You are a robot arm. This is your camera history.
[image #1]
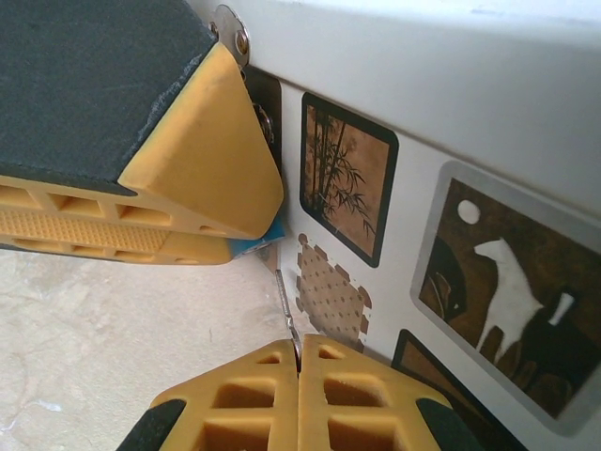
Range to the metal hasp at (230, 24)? ~0.091 m
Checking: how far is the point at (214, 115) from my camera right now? ~0.070 m
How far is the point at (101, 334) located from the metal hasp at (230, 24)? ~0.183 m
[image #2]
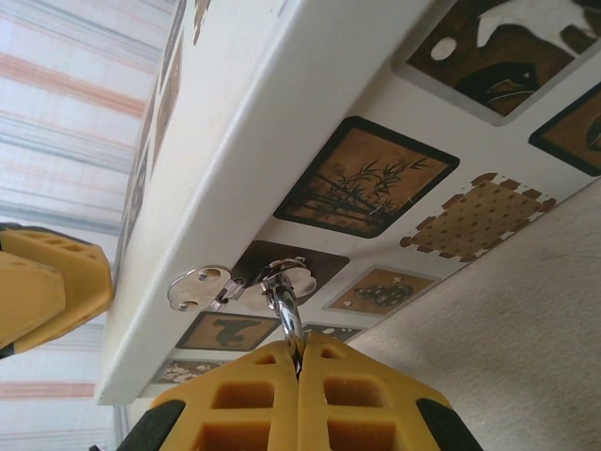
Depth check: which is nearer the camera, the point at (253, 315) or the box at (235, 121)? the box at (235, 121)
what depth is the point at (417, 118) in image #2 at ~0.063 m
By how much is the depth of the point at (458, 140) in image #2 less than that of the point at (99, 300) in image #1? 0.149 m
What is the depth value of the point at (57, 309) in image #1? ~0.217 m
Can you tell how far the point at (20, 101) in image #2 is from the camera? ~0.603 m
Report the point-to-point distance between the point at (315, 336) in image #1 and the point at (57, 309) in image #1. ~0.195 m
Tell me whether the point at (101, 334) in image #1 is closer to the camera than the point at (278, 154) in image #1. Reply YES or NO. NO
